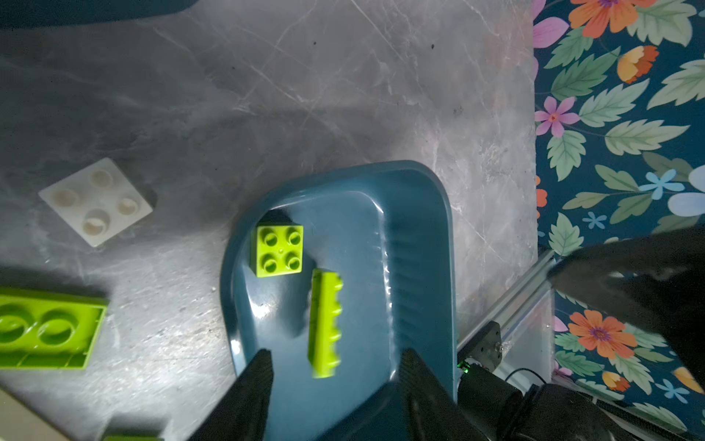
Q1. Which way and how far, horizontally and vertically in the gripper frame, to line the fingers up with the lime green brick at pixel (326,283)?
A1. 8 millimeters to the left, then 23 millimeters down

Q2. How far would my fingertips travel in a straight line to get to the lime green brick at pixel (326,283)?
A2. About 76 millimeters

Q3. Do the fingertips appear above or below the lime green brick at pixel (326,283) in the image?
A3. Below

